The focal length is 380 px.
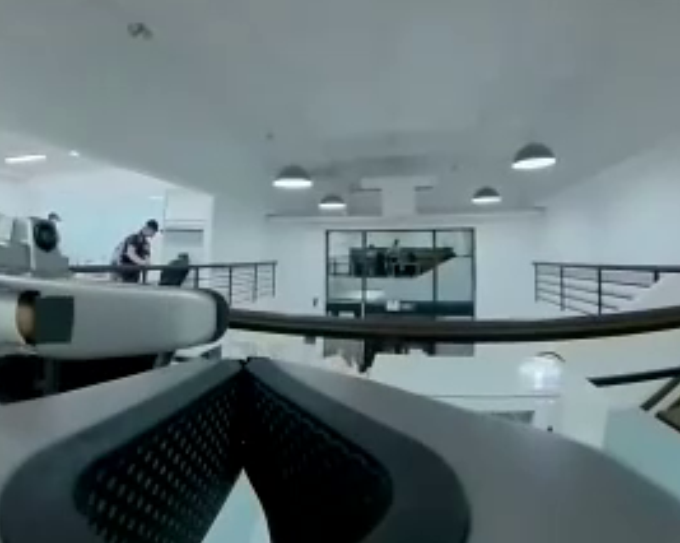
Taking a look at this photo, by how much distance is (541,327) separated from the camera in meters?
1.395

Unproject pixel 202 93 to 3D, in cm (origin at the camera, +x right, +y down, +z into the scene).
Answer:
(-185.9, -244.1, 466.3)

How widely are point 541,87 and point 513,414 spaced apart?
569.2 centimetres

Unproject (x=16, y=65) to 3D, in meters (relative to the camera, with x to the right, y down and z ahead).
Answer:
(-2.634, -1.600, 2.121)

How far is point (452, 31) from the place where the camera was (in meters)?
3.703

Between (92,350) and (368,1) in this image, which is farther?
(368,1)

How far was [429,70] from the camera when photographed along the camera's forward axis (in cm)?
452.6

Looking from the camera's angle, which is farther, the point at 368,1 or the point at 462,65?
the point at 462,65

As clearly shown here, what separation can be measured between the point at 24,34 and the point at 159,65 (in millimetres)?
1766

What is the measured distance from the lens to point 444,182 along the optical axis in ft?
25.202

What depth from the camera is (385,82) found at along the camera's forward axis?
4.819m

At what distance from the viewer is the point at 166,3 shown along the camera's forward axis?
110.51 inches

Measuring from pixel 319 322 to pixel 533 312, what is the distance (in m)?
7.637

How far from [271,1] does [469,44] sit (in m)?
2.386

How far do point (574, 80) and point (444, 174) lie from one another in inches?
126.70

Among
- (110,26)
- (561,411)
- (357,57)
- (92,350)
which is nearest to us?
(92,350)

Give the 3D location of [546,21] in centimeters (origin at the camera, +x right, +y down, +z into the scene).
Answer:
(236.9, -249.4, 347.8)

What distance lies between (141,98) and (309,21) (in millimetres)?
2101

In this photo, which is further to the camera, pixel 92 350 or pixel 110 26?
pixel 110 26

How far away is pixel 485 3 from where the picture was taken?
3219 mm

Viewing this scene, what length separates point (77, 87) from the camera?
279.7cm

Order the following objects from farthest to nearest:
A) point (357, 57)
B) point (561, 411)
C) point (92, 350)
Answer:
1. point (357, 57)
2. point (561, 411)
3. point (92, 350)

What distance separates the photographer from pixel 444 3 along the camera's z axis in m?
3.200
